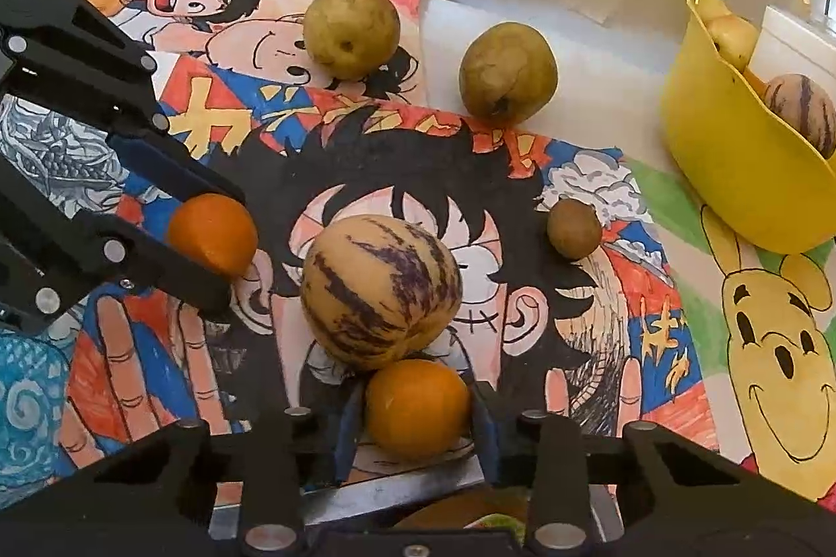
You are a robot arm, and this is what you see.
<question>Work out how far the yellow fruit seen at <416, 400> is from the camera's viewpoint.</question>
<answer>About 13 cm</answer>
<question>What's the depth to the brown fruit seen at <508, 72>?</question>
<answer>About 23 cm</answer>
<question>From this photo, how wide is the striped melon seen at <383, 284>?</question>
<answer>About 5 cm</answer>
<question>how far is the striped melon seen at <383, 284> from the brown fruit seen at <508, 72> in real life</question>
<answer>About 15 cm</answer>
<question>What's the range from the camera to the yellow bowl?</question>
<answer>About 23 cm</answer>
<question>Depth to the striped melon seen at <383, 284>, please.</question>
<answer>About 14 cm</answer>
